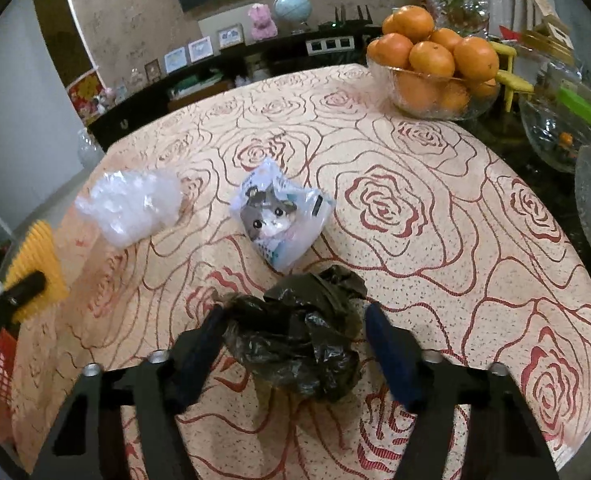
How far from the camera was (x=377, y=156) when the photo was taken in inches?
8.52

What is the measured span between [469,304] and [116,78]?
2.064 m

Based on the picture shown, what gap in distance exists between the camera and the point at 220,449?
0.307 ft

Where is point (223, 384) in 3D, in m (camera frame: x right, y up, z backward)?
(-0.040, -0.080, -0.119)

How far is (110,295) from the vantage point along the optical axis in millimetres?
176

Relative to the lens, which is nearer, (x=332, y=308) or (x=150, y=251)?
(x=332, y=308)

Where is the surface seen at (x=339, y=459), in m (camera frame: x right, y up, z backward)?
(0.021, -0.104, -0.083)

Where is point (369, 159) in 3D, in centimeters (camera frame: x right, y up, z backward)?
(6.8, 7.5, -21.6)

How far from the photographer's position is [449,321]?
11.5 centimetres

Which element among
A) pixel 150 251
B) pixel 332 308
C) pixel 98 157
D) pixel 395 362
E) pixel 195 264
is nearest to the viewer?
pixel 395 362

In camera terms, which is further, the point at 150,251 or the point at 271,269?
the point at 150,251

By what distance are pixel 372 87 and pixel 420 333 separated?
0.382 metres

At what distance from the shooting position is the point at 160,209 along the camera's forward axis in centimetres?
18.6

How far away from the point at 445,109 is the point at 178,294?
1.058ft

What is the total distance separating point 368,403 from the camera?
0.326 feet

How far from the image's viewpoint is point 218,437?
9.9cm

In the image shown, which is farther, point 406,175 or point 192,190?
point 192,190

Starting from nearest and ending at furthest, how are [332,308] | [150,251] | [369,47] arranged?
[332,308] → [150,251] → [369,47]

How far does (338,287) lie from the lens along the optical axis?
4.73 inches

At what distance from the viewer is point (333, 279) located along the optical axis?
0.411ft

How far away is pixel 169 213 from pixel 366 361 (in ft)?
0.614

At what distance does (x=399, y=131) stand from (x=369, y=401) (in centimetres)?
25.4

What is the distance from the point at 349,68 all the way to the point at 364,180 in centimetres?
39.4
